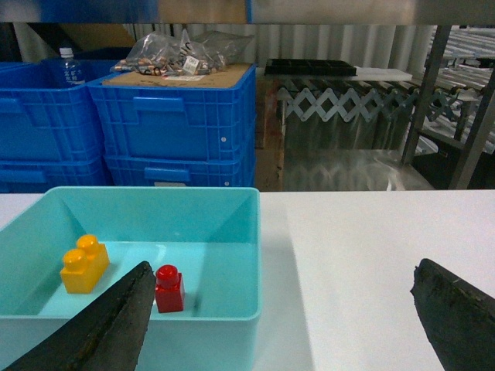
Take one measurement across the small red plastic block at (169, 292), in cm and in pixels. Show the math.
Actual size ≈ 5.9 cm
Opposite edges: (169, 265), (169, 311)
Size in pixels = 311 - 265 = 46 px
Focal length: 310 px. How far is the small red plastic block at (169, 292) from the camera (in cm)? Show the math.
Distance = focal length × actual size / size in pixels = 310 × 5.9 / 46 = 39.8 cm
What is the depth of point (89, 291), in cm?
40.9
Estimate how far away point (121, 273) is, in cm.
44.3
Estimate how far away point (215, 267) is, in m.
0.458
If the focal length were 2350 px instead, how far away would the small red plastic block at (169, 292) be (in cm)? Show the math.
Distance = focal length × actual size / size in pixels = 2350 × 5.9 / 46 = 301.4 cm
